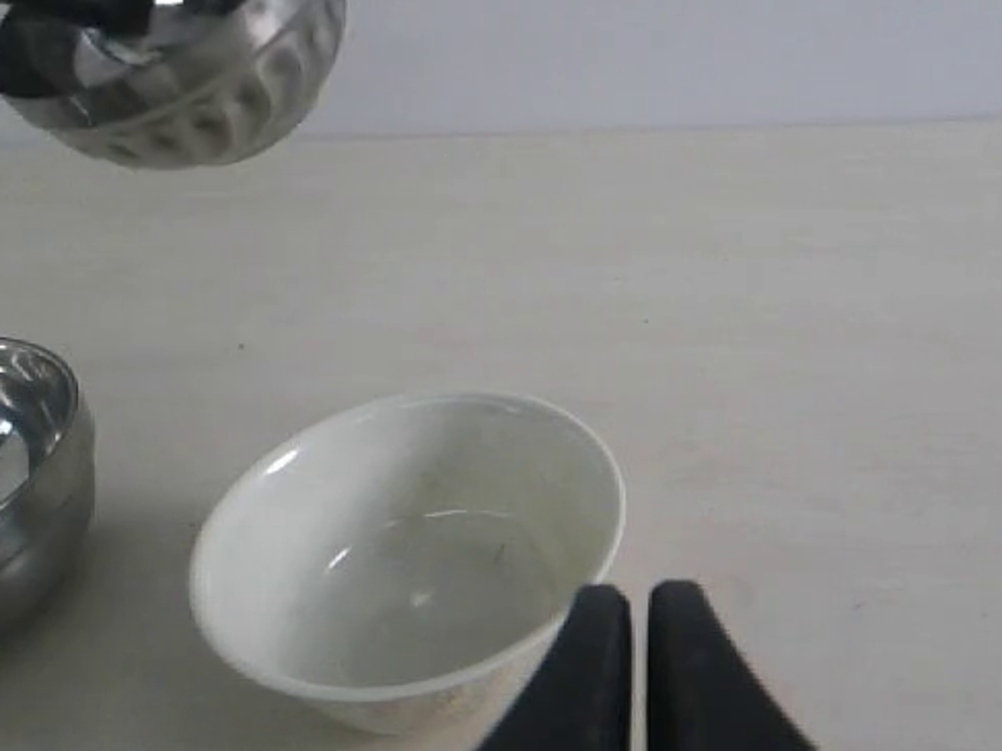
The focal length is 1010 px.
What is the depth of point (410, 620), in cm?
33.7
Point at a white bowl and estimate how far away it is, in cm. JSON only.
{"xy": [412, 544], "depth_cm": 36.3}
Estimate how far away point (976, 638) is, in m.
0.330
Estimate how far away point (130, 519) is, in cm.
39.4
